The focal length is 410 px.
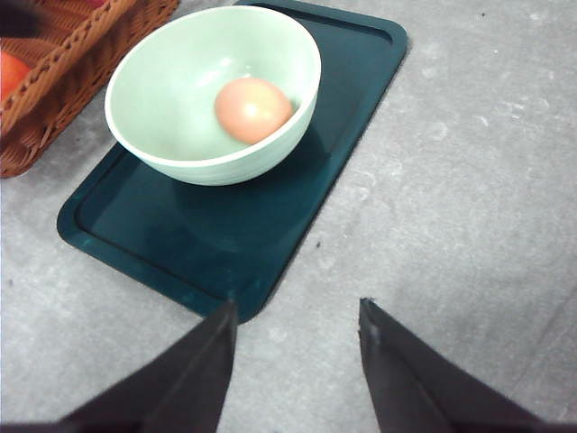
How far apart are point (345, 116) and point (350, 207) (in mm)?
73

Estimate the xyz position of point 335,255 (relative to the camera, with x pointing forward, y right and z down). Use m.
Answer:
(0.250, 0.024, 0.025)

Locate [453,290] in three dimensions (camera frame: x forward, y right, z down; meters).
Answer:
(0.230, 0.089, 0.042)

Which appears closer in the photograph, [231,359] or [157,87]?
[231,359]

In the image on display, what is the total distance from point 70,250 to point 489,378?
0.872 feet

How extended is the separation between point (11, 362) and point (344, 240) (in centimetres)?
21.4

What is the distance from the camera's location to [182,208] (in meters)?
0.277

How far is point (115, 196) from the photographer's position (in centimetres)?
28.9

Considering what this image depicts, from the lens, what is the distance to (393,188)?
266 mm

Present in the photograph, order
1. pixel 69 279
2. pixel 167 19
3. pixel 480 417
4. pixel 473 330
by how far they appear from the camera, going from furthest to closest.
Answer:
1. pixel 167 19
2. pixel 69 279
3. pixel 473 330
4. pixel 480 417

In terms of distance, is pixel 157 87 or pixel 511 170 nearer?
pixel 511 170

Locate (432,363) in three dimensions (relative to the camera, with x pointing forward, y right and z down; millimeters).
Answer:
(86, 28, 31)

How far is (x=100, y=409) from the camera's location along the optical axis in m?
0.071

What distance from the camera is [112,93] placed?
0.815 ft

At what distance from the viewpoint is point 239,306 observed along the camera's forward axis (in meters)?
0.237

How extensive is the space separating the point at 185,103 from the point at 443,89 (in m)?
0.188

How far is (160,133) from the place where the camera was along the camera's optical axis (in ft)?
0.912

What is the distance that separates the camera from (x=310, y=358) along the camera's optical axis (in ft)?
0.735

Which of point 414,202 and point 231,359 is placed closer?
point 231,359

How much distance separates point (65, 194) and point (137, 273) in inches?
3.83

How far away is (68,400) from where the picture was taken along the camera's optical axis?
0.229 meters

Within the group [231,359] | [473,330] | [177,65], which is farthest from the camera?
[177,65]

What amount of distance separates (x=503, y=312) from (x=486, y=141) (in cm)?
11.6
